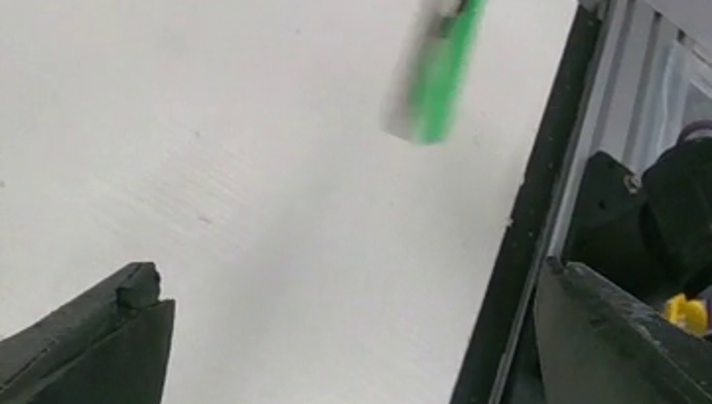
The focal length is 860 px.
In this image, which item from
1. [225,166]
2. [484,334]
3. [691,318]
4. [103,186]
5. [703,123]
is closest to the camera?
[103,186]

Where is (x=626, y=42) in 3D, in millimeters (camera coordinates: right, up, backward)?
(244, 144, -763)

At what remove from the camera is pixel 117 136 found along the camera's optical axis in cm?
45.2

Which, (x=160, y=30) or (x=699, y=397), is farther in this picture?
(x=160, y=30)

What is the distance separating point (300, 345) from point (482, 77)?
10.45 inches

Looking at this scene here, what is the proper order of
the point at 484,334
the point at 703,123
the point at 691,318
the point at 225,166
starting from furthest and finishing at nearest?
the point at 703,123
the point at 691,318
the point at 484,334
the point at 225,166

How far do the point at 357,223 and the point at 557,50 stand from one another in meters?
0.276

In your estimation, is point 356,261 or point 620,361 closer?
point 620,361

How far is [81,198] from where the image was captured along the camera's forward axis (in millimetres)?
427

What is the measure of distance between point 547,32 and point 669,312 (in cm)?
24.5

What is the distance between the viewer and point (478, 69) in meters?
0.620

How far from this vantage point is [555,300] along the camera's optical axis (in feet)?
0.457

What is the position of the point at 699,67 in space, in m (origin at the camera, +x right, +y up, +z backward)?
(0.328, 0.128, -0.806)

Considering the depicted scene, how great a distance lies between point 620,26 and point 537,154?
8.41 inches

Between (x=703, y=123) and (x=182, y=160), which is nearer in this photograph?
(x=182, y=160)

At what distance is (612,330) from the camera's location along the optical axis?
0.107 m

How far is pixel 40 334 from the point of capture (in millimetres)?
107

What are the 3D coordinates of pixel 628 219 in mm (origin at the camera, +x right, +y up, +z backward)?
(179, -11, -560)

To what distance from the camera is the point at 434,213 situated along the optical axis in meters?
0.538

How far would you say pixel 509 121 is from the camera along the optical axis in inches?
24.20

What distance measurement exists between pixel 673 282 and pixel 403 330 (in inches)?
7.16

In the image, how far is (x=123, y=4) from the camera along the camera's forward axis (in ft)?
1.608

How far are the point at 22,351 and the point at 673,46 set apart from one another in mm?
794
